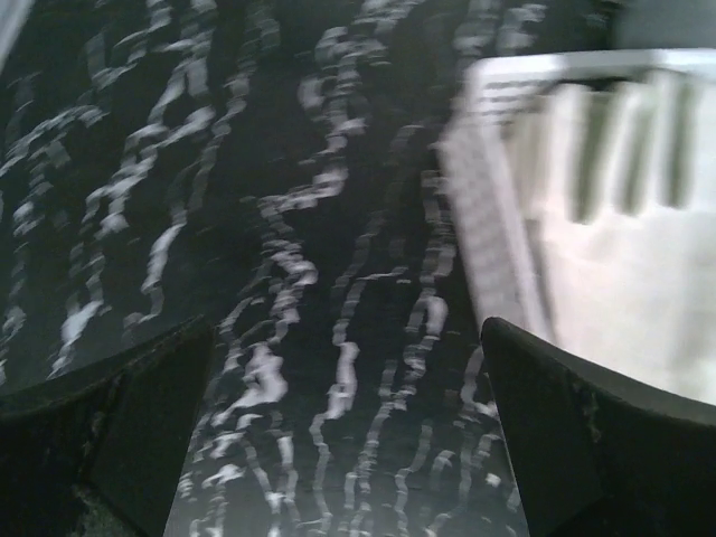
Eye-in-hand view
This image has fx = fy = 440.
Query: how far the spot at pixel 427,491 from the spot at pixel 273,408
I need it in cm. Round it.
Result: 12 cm
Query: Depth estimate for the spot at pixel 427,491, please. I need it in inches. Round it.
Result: 12 in
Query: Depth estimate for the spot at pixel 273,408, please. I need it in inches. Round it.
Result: 11 in
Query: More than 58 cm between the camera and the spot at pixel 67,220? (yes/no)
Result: no
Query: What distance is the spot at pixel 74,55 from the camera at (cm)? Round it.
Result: 32 cm
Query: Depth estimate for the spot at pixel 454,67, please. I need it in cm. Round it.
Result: 37 cm
